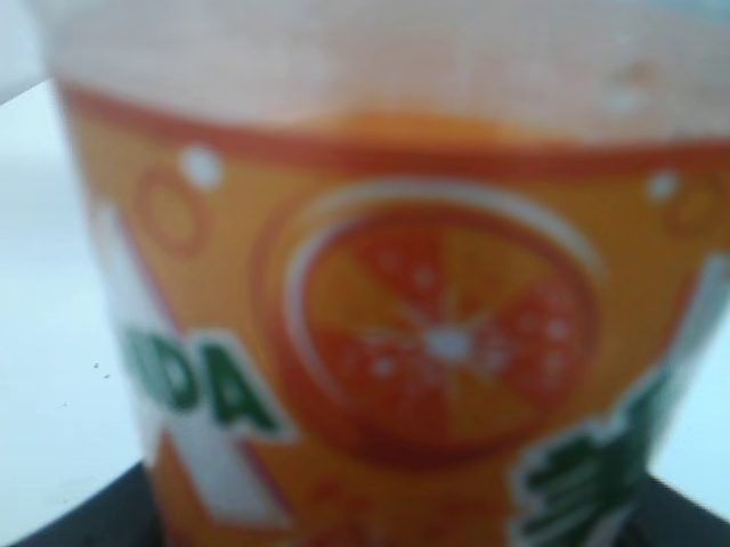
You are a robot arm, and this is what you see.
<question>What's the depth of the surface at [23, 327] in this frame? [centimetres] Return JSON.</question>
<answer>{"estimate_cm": 28.1}</answer>
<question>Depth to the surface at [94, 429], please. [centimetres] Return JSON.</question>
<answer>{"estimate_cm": 23.1}</answer>
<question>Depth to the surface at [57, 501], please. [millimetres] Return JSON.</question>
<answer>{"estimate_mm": 205}</answer>
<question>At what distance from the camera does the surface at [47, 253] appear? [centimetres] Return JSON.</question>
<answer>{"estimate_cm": 33.6}</answer>
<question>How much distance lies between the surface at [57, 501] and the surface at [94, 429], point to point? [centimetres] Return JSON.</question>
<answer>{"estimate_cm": 3.2}</answer>
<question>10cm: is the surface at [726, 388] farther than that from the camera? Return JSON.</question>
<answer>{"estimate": true}</answer>
